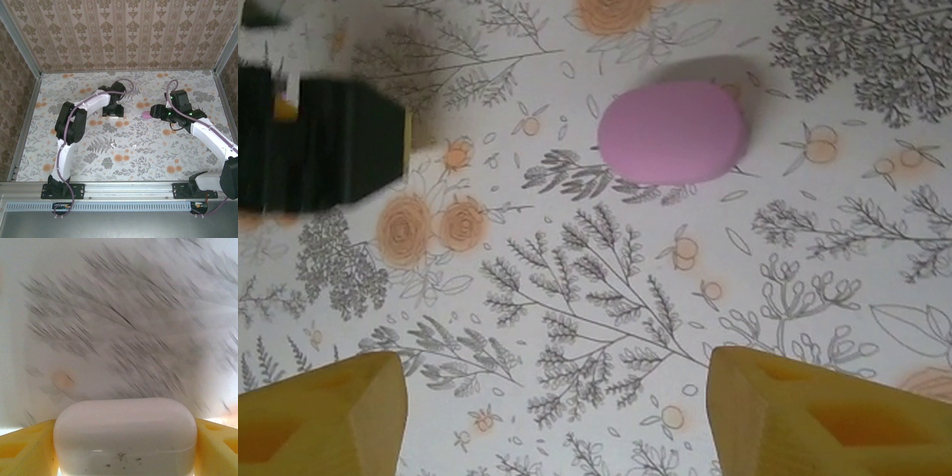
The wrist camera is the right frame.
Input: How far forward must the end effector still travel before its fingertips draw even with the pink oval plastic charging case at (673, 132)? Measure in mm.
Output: 136 mm
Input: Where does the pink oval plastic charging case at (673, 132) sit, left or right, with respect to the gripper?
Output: right
